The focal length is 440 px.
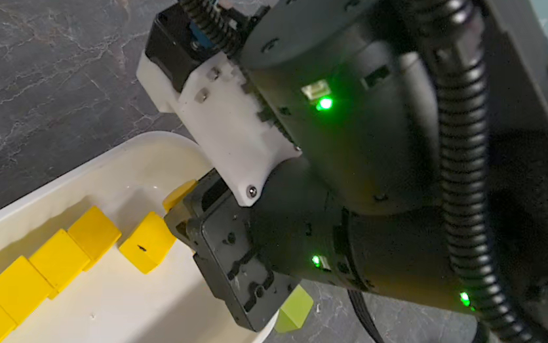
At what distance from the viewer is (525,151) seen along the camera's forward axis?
0.405 feet

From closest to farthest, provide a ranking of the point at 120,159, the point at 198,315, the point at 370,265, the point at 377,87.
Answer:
the point at 377,87 < the point at 370,265 < the point at 120,159 < the point at 198,315

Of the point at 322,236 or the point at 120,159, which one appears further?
the point at 120,159

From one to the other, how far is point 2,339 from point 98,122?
0.608ft

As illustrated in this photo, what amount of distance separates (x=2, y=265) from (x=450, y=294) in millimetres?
275

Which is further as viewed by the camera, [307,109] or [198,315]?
[198,315]

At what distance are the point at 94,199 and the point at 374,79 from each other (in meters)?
0.262

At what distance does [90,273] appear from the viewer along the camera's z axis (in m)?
0.310

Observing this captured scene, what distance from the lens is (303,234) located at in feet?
0.658

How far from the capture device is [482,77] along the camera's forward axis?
109mm

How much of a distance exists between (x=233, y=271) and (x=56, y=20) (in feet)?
0.973

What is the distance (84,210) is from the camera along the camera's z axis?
1.029 ft

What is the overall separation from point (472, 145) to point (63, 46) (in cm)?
36.2

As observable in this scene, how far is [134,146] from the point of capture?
0.302 meters

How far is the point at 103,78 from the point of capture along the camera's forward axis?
38.3 centimetres

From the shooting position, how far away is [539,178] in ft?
0.406

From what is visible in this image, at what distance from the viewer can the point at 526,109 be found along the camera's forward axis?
4.72 inches

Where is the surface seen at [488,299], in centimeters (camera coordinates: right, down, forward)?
(5.8, 3.4, 13.8)

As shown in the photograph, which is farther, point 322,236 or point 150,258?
point 150,258

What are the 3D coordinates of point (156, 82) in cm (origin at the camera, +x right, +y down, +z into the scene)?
(-6.1, -4.3, 22.0)

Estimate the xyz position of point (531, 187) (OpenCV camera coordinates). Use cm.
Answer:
(6.3, 0.4, 12.5)

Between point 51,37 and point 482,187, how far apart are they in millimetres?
370

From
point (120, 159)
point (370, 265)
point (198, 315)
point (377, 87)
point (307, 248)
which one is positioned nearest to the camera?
point (377, 87)
